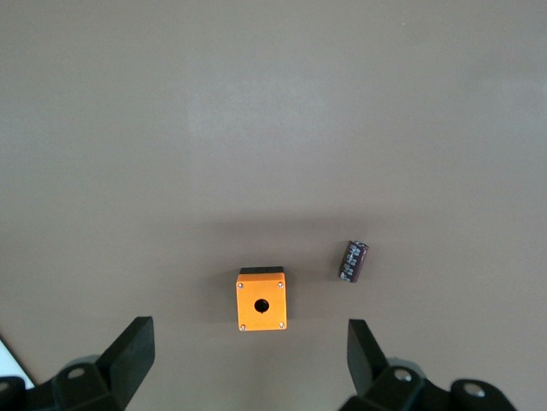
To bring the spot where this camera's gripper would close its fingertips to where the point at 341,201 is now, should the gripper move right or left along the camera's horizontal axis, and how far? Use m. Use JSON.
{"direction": "right", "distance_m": 0.116}

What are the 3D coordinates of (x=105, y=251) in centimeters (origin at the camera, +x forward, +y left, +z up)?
(53.8, 27.8, -7.3)

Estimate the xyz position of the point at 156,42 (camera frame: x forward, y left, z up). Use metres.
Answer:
(0.489, 0.177, 0.245)

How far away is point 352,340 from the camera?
0.470ft

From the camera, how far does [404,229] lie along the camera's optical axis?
0.537 m

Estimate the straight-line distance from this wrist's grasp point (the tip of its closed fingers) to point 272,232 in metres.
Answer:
0.372

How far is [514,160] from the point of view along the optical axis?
1.709 feet

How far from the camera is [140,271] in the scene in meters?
0.544

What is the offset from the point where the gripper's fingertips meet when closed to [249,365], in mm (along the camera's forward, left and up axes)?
(408, 35, -215)

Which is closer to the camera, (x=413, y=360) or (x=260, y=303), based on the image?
(x=260, y=303)

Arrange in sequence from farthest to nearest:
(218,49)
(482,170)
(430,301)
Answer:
1. (430,301)
2. (482,170)
3. (218,49)

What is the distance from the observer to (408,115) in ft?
1.669

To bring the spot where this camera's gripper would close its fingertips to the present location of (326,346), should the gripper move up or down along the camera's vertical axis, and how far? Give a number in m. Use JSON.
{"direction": "down", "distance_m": 0.180}

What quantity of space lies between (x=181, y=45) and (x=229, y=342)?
0.482 m

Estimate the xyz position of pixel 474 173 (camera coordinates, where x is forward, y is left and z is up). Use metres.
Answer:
(0.524, -0.318, 0.053)

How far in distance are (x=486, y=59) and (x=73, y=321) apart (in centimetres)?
78.7

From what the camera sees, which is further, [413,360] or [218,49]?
[413,360]

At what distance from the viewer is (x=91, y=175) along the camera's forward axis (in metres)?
0.519

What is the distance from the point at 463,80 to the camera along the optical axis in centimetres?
50.1

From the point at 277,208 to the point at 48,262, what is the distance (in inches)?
15.27

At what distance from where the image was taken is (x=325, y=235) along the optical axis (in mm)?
537

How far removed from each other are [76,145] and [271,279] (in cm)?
36.6

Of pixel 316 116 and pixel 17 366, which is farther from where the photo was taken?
pixel 17 366

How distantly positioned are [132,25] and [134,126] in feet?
0.480

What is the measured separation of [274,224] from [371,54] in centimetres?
29.8

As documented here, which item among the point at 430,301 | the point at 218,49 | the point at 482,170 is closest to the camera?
the point at 218,49

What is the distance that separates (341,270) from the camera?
53.3 cm
